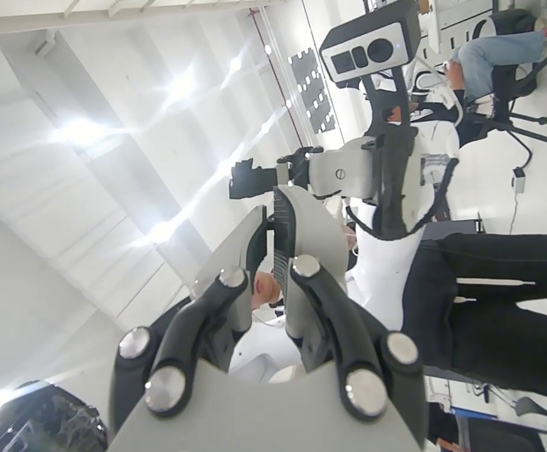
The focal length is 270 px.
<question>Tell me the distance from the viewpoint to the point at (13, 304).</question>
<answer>About 454.7 centimeters</answer>
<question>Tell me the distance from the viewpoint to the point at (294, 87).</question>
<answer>About 756.5 centimeters</answer>
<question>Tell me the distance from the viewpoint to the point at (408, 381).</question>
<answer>About 6.8 centimeters</answer>
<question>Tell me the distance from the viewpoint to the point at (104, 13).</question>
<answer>About 463.6 centimeters</answer>
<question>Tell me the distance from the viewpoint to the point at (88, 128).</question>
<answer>About 500.7 centimeters</answer>
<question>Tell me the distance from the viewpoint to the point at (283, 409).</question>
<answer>About 6.0 centimeters</answer>
